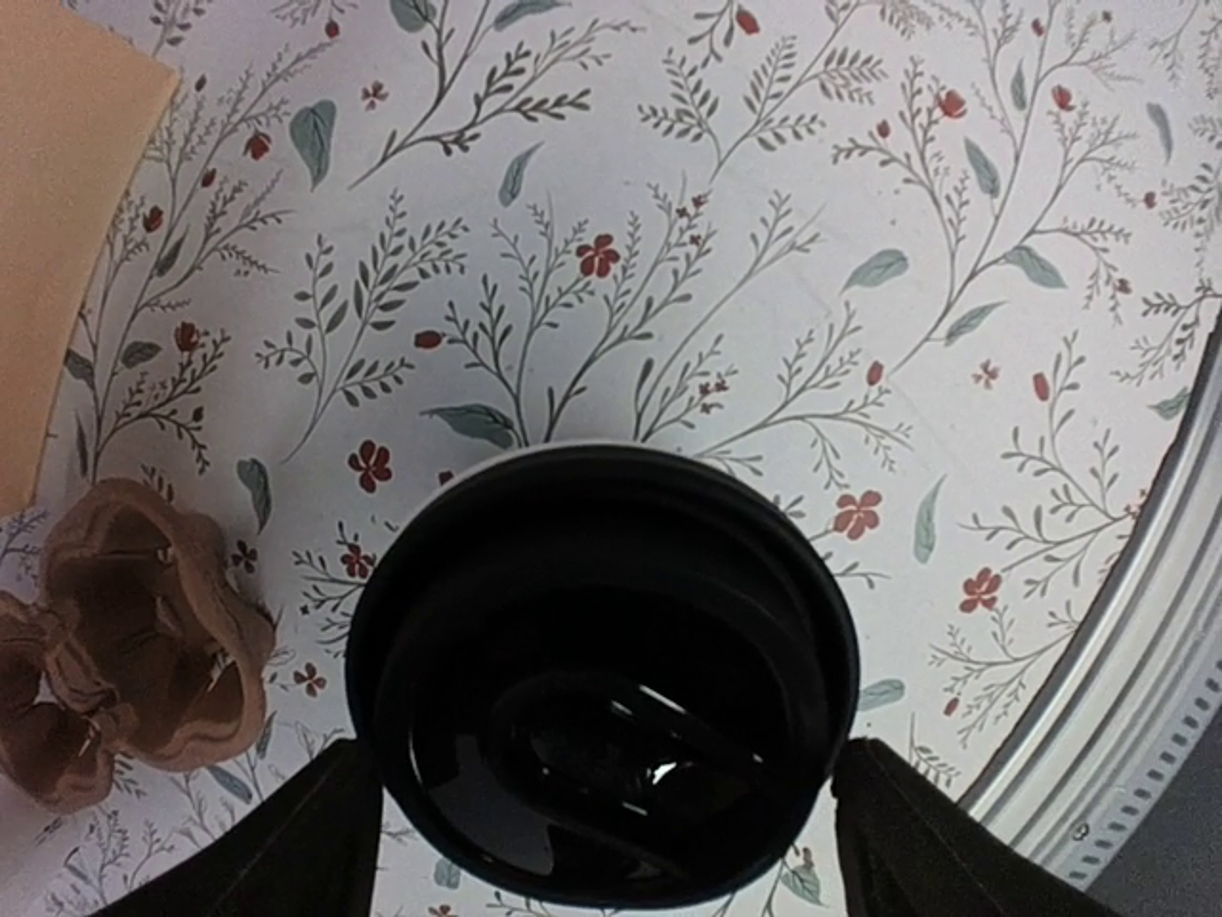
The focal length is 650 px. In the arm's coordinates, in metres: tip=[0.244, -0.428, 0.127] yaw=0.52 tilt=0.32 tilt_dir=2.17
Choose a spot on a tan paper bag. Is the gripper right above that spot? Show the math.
Tan paper bag: at (111, 100)
Where the gripper would land: (607, 778)
Offset right in the image ≈ -0.186 m
Offset up in the image ≈ 0.173 m
Image right, in the arm's axes = (cos(yaw), sin(yaw)) = (cos(0.52), sin(0.52)) = (0.868, 0.497)
Image up, in the arm's axes = (-sin(yaw), cos(yaw)) = (-0.497, 0.868)
Move = offset right × image right + offset up × image up = -0.186 × (0.868, 0.497) + 0.173 × (-0.497, 0.868) = (-0.247, 0.058) m
New position = tip + move = (0.244, -0.428) + (-0.247, 0.058) = (-0.003, -0.370) m
Distance to move = √((-0.247)² + 0.058²) = 0.254 m
Lined up (within 0.02 m)? 0.254 ≥ 0.02, so no
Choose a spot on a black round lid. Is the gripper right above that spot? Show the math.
Black round lid: at (604, 648)
Where the gripper would land: (607, 778)
Offset right in the image ≈ 0.000 m
Offset up in the image ≈ 0.024 m
Image right, in the arm's axes = (cos(yaw), sin(yaw)) = (cos(0.52), sin(0.52)) = (0.868, 0.497)
Image up, in the arm's axes = (-sin(yaw), cos(yaw)) = (-0.497, 0.868)
Move = offset right × image right + offset up × image up = 0.000 × (0.868, 0.497) + 0.024 × (-0.497, 0.868) = (-0.012, 0.021) m
New position = tip + move = (0.244, -0.428) + (-0.012, 0.021) = (0.232, -0.407) m
Distance to move = √((-0.012)² + 0.021²) = 0.024 m
Lined up (within 0.02 m)? 0.024 ≥ 0.02, so no
